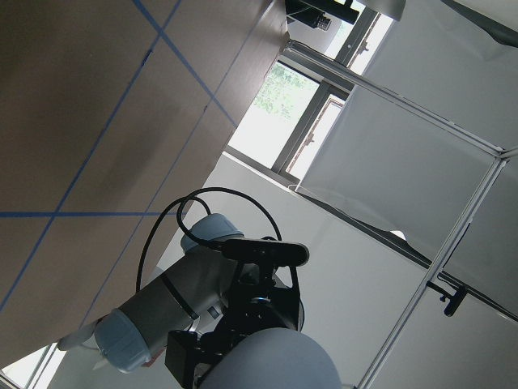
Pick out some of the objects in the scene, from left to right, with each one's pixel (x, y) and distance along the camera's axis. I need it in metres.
silver metal frame: [298, 52], 1.422 m
silver metal frame: [314, 109], 2.733 m
black clamp: [455, 300], 1.305 m
silver metal frame: [464, 220], 1.326 m
silver metal frame: [507, 154], 1.293 m

